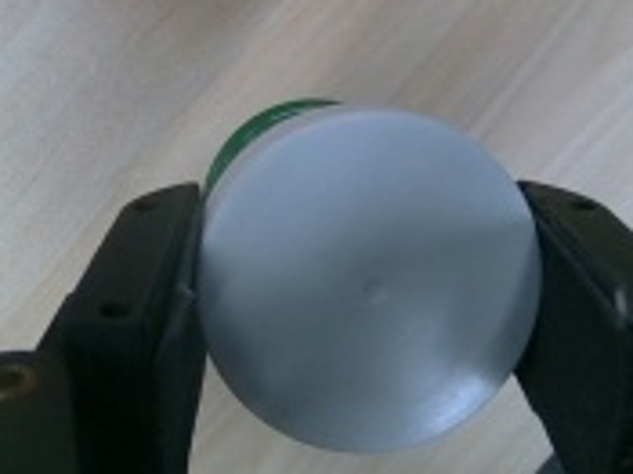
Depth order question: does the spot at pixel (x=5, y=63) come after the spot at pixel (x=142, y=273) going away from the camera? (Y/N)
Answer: Y
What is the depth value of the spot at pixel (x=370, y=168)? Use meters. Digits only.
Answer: 0.090
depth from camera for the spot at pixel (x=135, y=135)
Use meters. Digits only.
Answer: 0.195
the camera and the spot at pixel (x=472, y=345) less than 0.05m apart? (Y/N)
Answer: N
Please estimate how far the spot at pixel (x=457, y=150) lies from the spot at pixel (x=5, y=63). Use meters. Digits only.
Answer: 0.135
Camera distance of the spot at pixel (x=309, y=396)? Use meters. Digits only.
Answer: 0.092
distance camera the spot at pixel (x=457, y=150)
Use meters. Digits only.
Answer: 0.091
